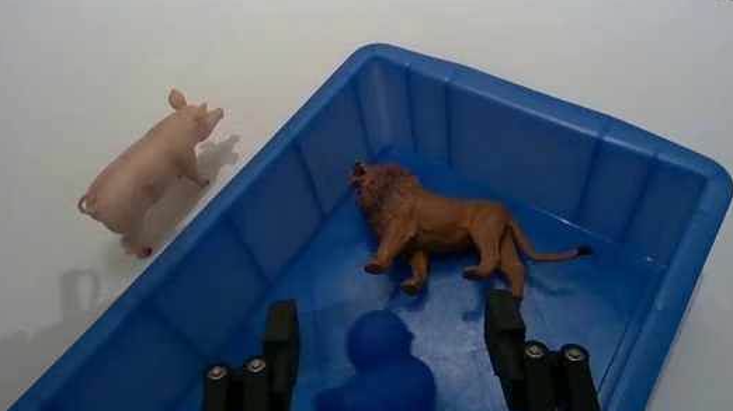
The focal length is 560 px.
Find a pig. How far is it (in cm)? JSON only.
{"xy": [120, 197], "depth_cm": 28.5}
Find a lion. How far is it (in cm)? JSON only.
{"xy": [413, 220], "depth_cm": 26.9}
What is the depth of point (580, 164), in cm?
25.3
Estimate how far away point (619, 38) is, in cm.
37.4
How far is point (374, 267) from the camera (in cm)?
25.1
